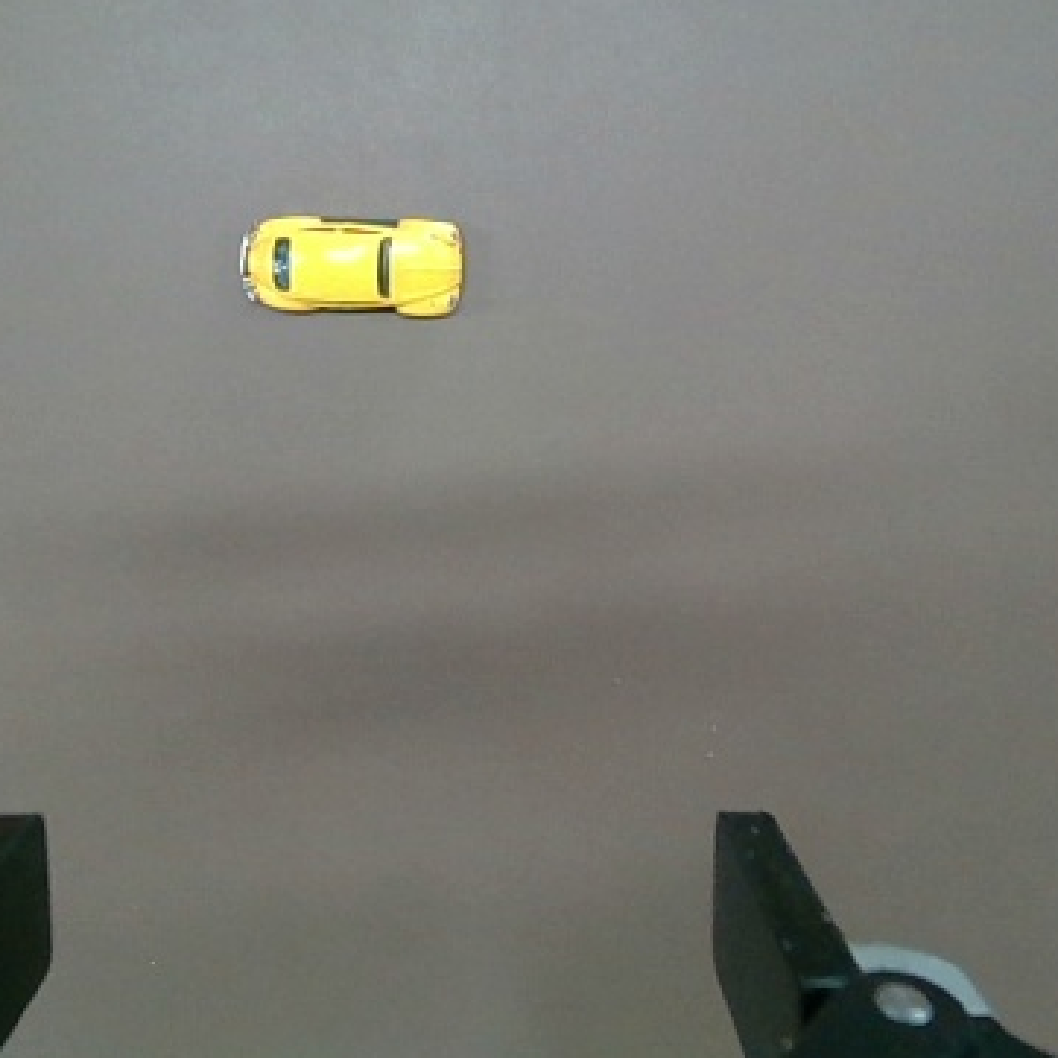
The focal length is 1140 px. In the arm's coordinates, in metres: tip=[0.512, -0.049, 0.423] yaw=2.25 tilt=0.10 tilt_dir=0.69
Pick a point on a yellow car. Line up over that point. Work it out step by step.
Yellow car: at (302, 261)
Going straight down, the gripper lands at: (435, 371)
Error right in the picture ≈ -0.063 m
Error up in the picture ≈ 0.059 m
Picture right, in the arm's axes = (cos(yaw), sin(yaw)) = (cos(2.25), sin(2.25)) = (-0.628, 0.778)
Picture up, in the arm's axes = (-sin(yaw), cos(yaw)) = (-0.778, -0.628)
Move = error right · picture right + error up · picture up = -0.063 · (-0.628, 0.778) + 0.059 · (-0.778, -0.628) = (-0.006, -0.086) m
Target = tip + move = (0.512, -0.049) + (-0.006, -0.086) = (0.506, -0.135) m
Distance to move = √((-0.006)² + (-0.086)²) = 0.086 m
Lined up before the move (within 0.02 m)? 0.086 ≥ 0.02, so no
